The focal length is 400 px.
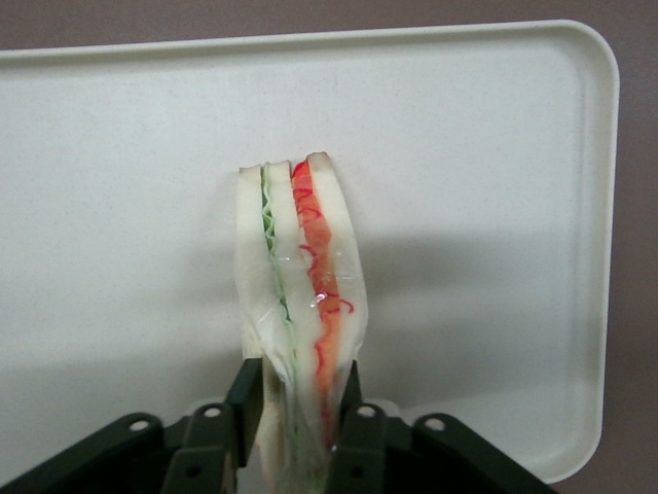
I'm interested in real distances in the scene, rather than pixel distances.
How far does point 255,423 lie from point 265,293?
0.047 meters

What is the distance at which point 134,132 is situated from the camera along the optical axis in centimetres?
19.7

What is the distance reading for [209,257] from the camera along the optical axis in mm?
211

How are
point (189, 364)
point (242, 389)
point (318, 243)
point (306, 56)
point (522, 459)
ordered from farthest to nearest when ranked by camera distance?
point (522, 459) > point (189, 364) > point (306, 56) > point (318, 243) > point (242, 389)

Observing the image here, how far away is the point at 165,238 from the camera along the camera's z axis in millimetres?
207

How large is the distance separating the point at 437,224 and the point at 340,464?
155 millimetres

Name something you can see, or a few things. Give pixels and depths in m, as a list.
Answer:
- tray (124, 155): 0.198 m
- sandwich (297, 278): 0.160 m

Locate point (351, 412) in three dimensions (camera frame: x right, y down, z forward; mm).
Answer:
(6, 47, 117)

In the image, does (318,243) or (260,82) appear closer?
(318,243)

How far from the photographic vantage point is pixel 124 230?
204mm

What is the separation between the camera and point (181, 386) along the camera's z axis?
0.222 meters

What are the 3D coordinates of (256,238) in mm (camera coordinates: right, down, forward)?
(-32, -6, 170)

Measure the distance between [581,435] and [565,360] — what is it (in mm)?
54

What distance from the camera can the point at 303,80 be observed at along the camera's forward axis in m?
0.200

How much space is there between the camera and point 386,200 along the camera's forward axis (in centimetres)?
21.4

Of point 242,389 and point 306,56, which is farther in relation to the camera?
point 306,56

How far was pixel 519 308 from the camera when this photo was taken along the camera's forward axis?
23.3 cm

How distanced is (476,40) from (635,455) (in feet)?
0.906
